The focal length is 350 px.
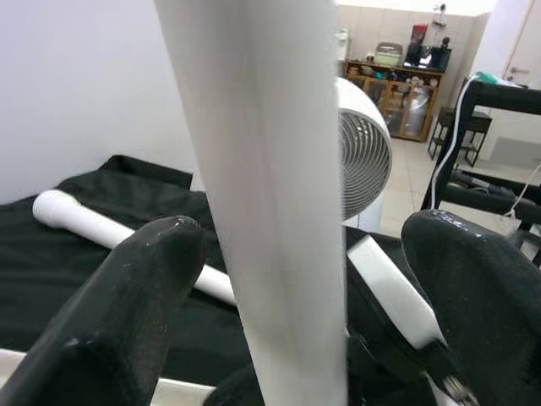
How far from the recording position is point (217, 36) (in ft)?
0.206

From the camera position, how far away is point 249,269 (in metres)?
0.089

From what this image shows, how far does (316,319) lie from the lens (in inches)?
3.80

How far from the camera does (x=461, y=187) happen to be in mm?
966

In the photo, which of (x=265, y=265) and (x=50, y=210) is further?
(x=50, y=210)

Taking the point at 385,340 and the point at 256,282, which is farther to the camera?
the point at 385,340

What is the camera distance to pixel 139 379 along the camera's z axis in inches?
2.40

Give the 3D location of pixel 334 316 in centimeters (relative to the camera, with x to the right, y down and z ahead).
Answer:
(1.8, 3.4, 10.1)

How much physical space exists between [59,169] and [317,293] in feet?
1.729

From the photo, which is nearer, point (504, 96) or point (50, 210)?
point (50, 210)

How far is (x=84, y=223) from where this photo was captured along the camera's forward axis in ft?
1.396

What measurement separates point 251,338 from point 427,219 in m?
0.062

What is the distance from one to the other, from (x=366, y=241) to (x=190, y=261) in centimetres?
8.3

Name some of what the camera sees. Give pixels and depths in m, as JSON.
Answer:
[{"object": "leg", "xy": [263, 168], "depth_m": 0.074}]

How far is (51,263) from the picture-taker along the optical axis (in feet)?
1.224

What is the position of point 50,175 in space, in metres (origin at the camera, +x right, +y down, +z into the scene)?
(-0.320, -0.039, 0.486)

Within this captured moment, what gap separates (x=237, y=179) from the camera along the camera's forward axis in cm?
7.7

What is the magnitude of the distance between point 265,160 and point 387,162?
0.554 m
